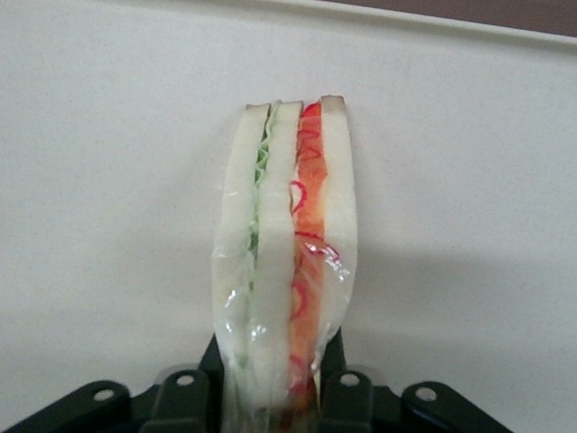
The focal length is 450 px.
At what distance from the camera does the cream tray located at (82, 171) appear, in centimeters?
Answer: about 21.3 cm
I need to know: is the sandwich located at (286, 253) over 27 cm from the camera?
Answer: no
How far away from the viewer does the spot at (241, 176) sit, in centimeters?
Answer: about 16.1 cm
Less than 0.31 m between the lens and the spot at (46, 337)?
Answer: yes
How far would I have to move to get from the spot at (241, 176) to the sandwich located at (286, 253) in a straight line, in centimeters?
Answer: about 3.8 cm
